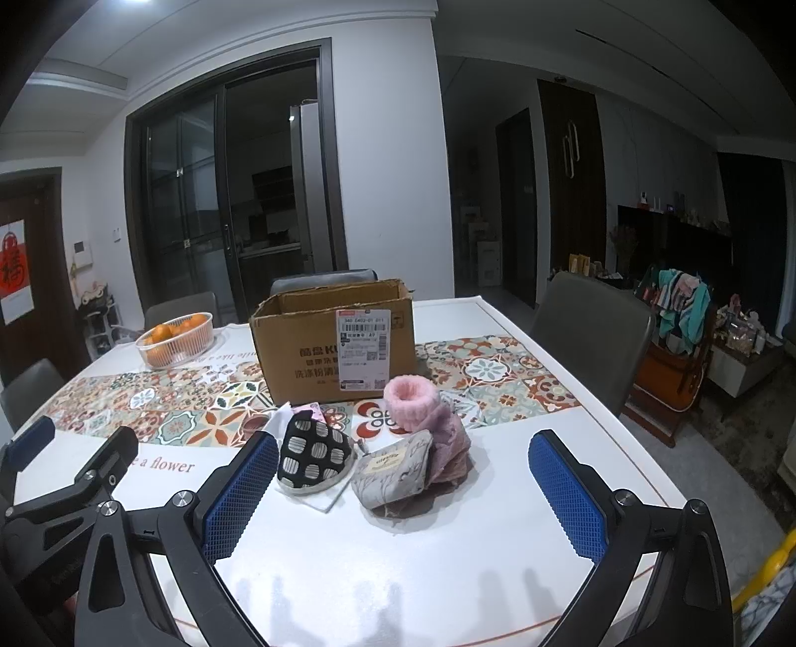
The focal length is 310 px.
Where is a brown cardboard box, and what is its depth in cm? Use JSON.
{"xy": [294, 326], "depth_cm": 39.8}
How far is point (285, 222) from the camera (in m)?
3.42
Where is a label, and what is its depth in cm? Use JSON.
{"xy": [363, 331], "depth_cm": 41.2}
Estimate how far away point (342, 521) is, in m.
0.26
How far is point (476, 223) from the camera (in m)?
3.55
